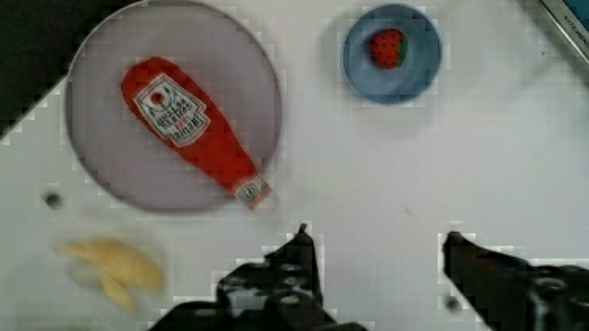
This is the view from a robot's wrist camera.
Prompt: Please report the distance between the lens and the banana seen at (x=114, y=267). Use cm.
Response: 54.6 cm.

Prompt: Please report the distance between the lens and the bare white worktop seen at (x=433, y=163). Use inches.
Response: 22.3 in.

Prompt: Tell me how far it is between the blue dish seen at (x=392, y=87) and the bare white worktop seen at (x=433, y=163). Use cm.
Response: 10.2 cm.

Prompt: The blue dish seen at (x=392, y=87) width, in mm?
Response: 108 mm.

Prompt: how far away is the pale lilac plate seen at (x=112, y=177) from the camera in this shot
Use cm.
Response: 54.5 cm.

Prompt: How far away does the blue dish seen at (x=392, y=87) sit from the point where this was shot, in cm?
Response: 54.4 cm.

